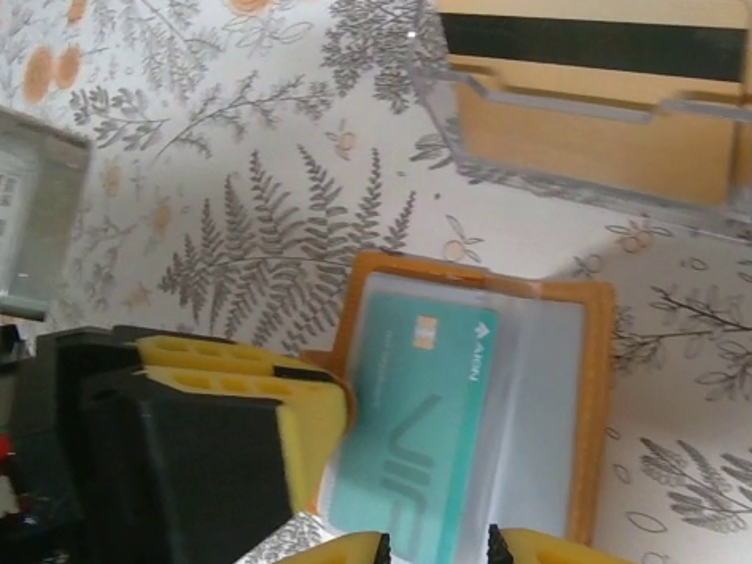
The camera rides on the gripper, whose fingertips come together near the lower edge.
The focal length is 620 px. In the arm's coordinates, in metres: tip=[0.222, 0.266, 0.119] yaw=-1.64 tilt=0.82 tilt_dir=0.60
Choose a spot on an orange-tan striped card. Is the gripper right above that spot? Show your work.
Orange-tan striped card: at (603, 46)
Spot straight below the gripper: (638, 493)
Gap right in the picture ≈ 0.012 m, after correcting for the viewing angle (in raw pixels, the point is left of the landing spot)
Gap up in the picture ≈ 0.114 m
Picture right, in the arm's axes = (cos(yaw), sin(yaw)) = (cos(-1.64), sin(-1.64)) = (-0.069, -0.998)
Picture up, in the arm's axes = (-sin(yaw), cos(yaw)) = (0.998, -0.069)
Move = gap right × picture right + gap up × picture up = 0.012 × (-0.069, -0.998) + 0.114 × (0.998, -0.069) = (0.113, -0.020) m
Goal = tip + move = (0.222, 0.266) + (0.113, -0.020) = (0.335, 0.246) m
Length of the move = √(0.113² + (-0.020)²) = 0.115 m
Lined up (within 0.02 m)? 0.115 ≥ 0.02, so no
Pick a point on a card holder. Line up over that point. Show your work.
Card holder: at (595, 421)
Spot straight below the gripper: (638, 493)
Gap right in the picture ≈ -0.010 m
Gap up in the picture ≈ 0.021 m
Picture right, in the arm's axes = (cos(yaw), sin(yaw)) = (cos(-1.64), sin(-1.64)) = (-0.069, -0.998)
Picture up, in the arm's axes = (-sin(yaw), cos(yaw)) = (0.998, -0.069)
Move = gap right × picture right + gap up × picture up = -0.010 × (-0.069, -0.998) + 0.021 × (0.998, -0.069) = (0.022, 0.009) m
Goal = tip + move = (0.222, 0.266) + (0.022, 0.009) = (0.244, 0.275) m
Length of the move = √(0.022² + 0.009²) = 0.024 m
Lined up before the move (within 0.02 m)? 0.024 ≥ 0.02, so no
